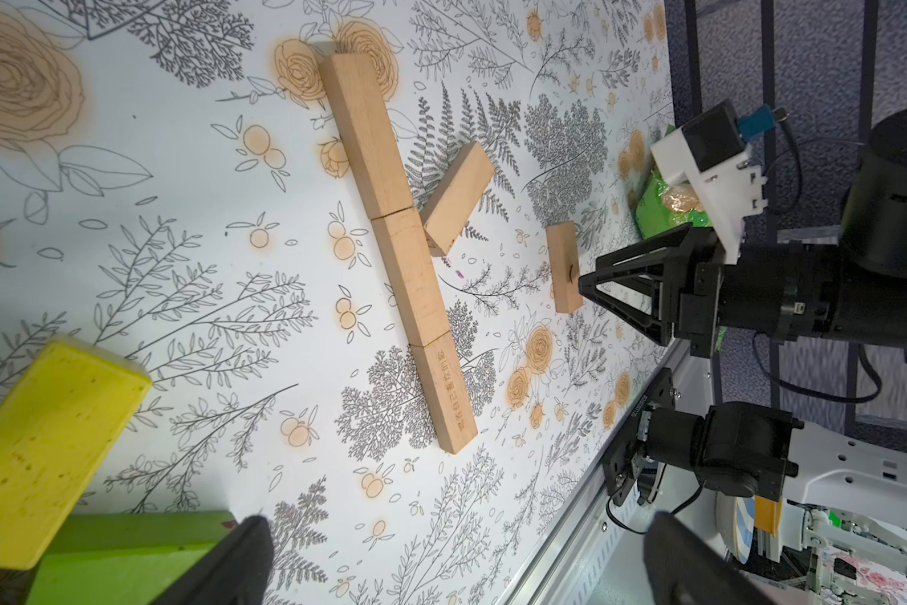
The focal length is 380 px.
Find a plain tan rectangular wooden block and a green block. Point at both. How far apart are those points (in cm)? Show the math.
Plain tan rectangular wooden block: at (448, 208), depth ≈ 24.1 cm
Green block: at (114, 557), depth ≈ 12.7 cm
Difference across the image ≈ 17.6 cm
Depth difference = 24.1 - 12.7 = 11.4 cm
Distance = √(difference across the image² + depth difference²) = √(17.6² + 11.4²) = 21.0 cm
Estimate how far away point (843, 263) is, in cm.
23.1
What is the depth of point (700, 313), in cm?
25.7
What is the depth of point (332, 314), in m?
0.206
